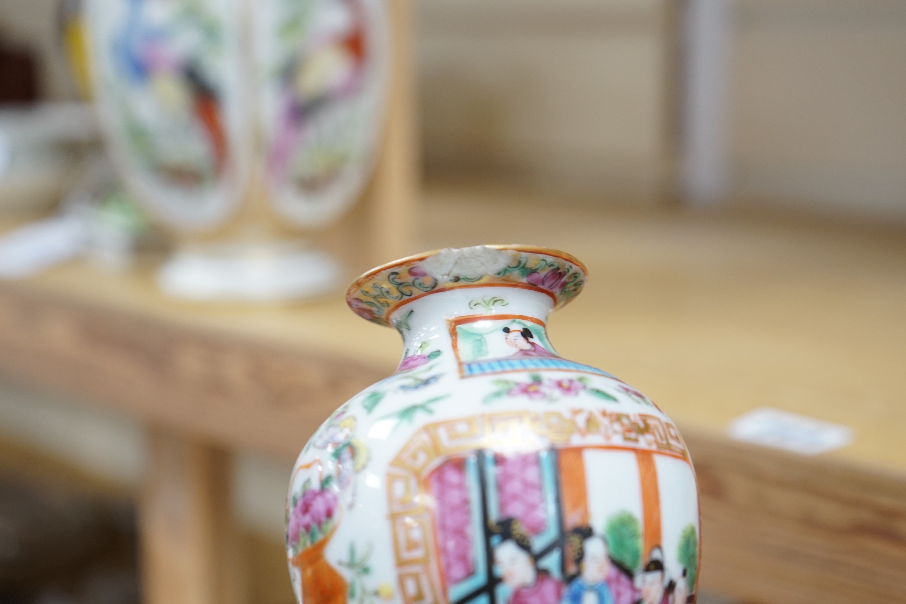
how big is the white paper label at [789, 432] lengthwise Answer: around 1.7 inches
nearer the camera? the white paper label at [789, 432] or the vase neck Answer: the vase neck
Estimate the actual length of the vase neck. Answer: around 1.5 inches
